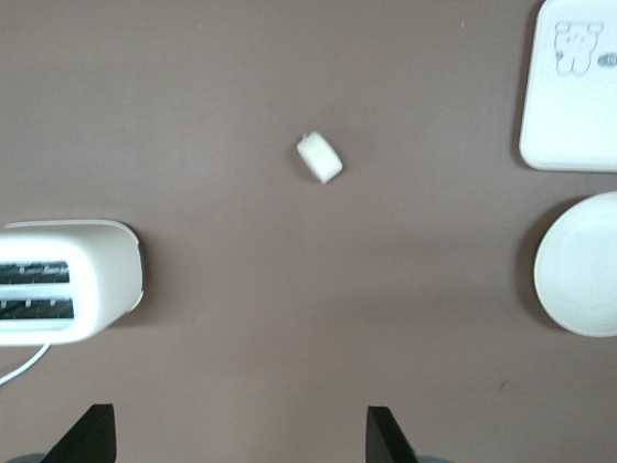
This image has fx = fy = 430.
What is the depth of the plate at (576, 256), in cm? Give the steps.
Real size ~ 18.2 cm
Opposite edges: (575, 204), (575, 333)
Size in pixels = 333 - 204 = 129 px
Distance = focal length * real size / size in pixels = 430 * 18.2 / 129 = 60.7 cm
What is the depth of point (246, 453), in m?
0.683
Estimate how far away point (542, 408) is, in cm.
65.0
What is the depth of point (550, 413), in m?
0.651
